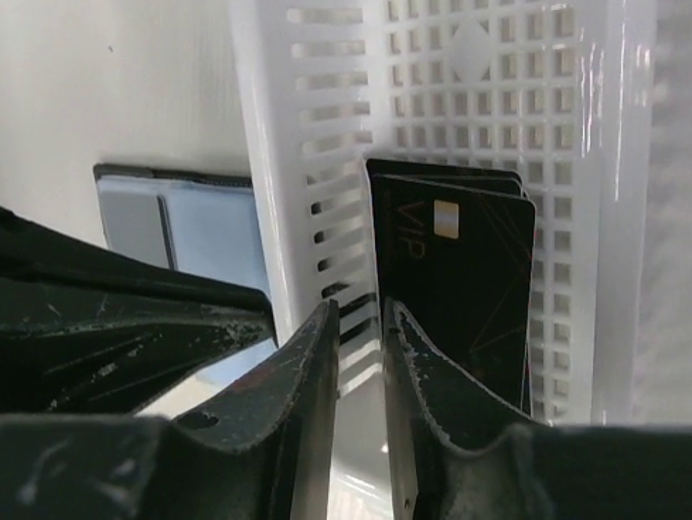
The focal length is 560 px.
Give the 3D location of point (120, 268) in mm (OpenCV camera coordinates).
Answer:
(-67, 2, 169)

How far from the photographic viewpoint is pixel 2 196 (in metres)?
0.403

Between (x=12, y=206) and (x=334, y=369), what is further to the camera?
(x=12, y=206)

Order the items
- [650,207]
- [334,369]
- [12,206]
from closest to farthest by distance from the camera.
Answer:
[334,369] < [650,207] < [12,206]

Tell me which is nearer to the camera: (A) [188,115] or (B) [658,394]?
(B) [658,394]

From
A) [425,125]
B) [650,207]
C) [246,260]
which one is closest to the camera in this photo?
[650,207]

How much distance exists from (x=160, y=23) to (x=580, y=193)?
190mm

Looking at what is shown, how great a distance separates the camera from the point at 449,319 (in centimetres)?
17.7

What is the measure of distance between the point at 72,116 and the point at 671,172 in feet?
0.968

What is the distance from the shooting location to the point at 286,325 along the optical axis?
0.592 ft

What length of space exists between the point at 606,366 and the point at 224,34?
180mm

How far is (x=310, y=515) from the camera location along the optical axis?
7.5cm

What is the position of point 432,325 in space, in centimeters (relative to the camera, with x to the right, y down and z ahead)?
(2.8, 2.1, 18.2)

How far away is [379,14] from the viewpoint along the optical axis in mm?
168

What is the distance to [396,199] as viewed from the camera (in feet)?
0.568

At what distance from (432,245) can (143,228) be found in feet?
0.546

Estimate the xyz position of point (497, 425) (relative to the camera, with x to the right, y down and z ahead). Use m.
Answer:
(0.020, 0.021, 0.071)

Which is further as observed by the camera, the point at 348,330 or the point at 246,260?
the point at 246,260

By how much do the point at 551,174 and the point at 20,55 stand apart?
0.316m

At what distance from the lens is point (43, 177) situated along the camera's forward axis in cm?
35.2

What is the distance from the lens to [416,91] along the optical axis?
0.553 feet

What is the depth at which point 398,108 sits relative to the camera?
17.4 cm

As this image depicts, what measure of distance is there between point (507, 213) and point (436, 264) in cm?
3.0
